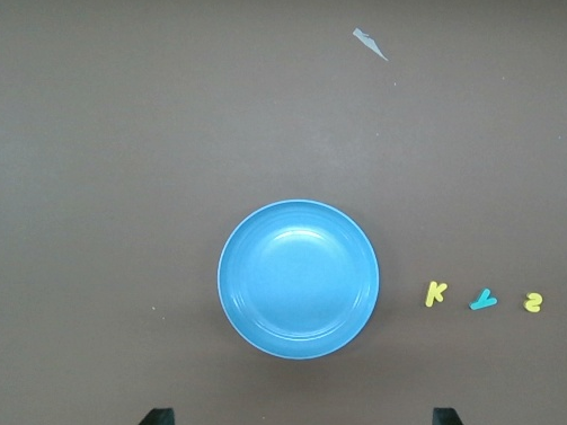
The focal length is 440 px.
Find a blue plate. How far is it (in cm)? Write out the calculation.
Location: (298, 276)
Edges: (218, 279), (378, 279)
Apparent size = 378 - 218 = 160 px
Real size: about 19.6 cm
Distance from the camera = focal length * real size / apparent size = 440 * 19.6 / 160 = 53.9 cm
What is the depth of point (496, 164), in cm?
54.9
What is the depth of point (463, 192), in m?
0.552
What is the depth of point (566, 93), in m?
0.543
